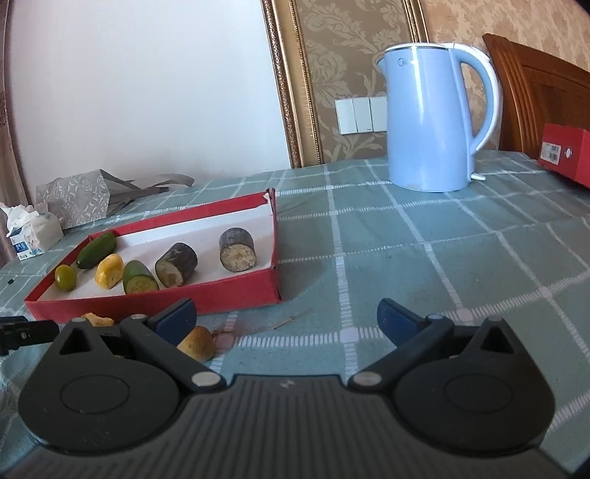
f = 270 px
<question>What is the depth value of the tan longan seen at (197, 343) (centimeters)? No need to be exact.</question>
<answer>17 centimeters</answer>
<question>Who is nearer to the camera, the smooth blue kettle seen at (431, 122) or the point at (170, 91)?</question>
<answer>The smooth blue kettle seen at (431, 122)</answer>
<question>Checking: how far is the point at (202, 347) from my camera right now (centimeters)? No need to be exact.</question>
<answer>17 centimeters</answer>
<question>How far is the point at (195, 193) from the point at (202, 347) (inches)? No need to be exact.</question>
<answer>18 inches</answer>
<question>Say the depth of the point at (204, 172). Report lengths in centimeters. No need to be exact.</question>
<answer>81 centimeters</answer>
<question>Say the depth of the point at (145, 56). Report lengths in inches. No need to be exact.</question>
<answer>25 inches</answer>
